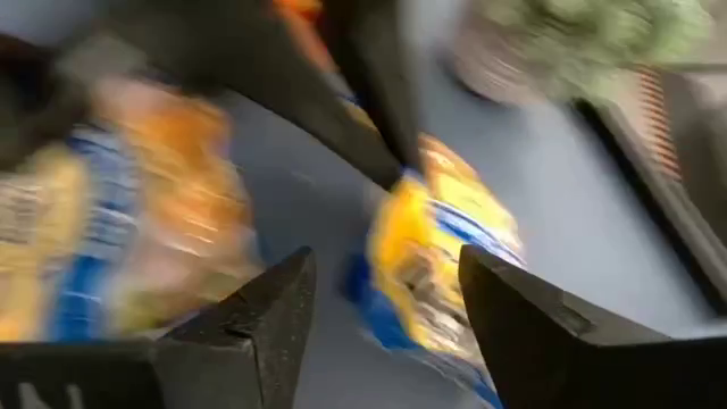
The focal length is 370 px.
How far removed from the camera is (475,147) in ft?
0.82

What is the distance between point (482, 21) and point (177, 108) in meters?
0.18

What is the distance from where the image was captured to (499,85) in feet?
0.82

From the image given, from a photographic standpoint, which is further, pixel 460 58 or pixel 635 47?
pixel 460 58

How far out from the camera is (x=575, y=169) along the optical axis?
0.27 meters

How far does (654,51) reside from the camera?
204 millimetres

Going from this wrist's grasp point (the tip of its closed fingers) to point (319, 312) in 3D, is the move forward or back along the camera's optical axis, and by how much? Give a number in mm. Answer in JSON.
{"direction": "forward", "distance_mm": 62}

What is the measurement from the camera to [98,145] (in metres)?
0.14

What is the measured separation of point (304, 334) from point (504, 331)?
0.05 m

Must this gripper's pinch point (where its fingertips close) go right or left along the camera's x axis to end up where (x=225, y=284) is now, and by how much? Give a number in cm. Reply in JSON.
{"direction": "left", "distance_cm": 6.0}

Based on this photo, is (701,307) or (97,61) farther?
(701,307)

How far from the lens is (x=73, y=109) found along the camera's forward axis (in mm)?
108

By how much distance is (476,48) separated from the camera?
0.24 m

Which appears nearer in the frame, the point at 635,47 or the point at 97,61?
the point at 97,61

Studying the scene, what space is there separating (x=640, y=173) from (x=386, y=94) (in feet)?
0.88

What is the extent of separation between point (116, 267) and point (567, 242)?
0.802 feet

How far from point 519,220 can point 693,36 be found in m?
0.14

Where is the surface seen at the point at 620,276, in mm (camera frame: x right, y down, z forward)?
(170, 49, 240)

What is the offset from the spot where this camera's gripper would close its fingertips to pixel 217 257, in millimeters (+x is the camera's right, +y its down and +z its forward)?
(-64, 2, 30)

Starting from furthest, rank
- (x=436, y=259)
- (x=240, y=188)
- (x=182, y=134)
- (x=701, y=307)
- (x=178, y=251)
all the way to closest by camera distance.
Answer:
1. (x=701, y=307)
2. (x=240, y=188)
3. (x=182, y=134)
4. (x=178, y=251)
5. (x=436, y=259)

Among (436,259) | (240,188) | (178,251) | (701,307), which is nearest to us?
(436,259)

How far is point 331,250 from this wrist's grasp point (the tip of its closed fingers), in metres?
0.08

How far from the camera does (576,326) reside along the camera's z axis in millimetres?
62

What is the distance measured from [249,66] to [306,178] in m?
0.12

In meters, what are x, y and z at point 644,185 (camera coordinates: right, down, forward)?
(0.211, -0.012, 0.273)

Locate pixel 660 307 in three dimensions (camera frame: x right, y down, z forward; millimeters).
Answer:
(196, 69, 239)

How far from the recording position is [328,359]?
16.4cm
